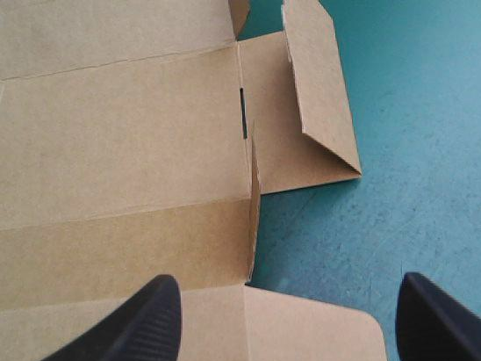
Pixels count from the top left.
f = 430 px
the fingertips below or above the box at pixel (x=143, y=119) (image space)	Below.
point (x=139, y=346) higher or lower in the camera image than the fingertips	Lower.
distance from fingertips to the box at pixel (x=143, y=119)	37.3cm.
